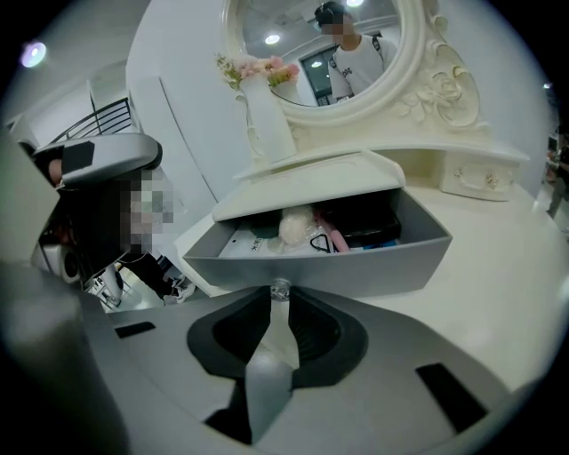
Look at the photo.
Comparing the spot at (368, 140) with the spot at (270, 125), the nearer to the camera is the spot at (368, 140).
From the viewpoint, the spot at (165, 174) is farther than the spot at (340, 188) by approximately 64.8 centimeters.
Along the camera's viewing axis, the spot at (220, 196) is 103.2 centimeters out.
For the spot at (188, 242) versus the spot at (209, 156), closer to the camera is the spot at (188, 242).
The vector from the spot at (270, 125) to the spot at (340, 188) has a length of 28.2 centimeters.
